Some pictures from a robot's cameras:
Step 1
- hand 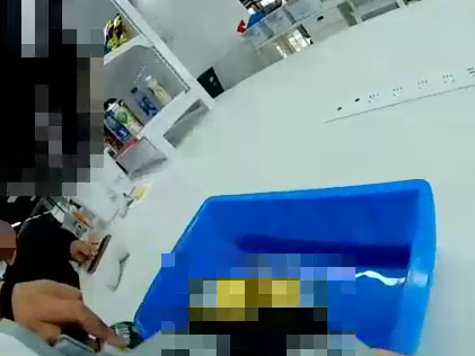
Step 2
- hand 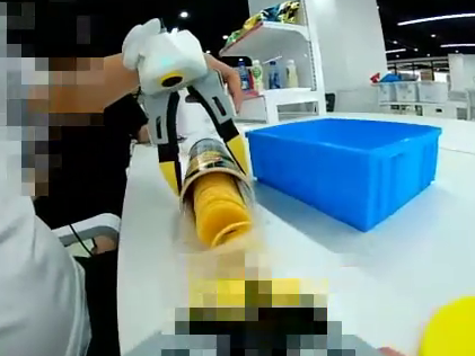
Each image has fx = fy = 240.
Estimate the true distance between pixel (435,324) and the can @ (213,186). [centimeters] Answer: 20
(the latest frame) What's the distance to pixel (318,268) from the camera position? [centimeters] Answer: 16
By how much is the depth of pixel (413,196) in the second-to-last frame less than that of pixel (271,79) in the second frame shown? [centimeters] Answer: 135
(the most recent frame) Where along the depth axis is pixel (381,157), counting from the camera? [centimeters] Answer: 16
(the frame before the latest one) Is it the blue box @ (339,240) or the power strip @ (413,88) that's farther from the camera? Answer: power strip
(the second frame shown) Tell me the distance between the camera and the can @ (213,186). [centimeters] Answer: 21
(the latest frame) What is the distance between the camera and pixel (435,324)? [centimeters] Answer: 8
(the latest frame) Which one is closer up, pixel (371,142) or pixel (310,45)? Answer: pixel (371,142)
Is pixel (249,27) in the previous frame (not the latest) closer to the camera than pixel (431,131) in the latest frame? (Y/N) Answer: N
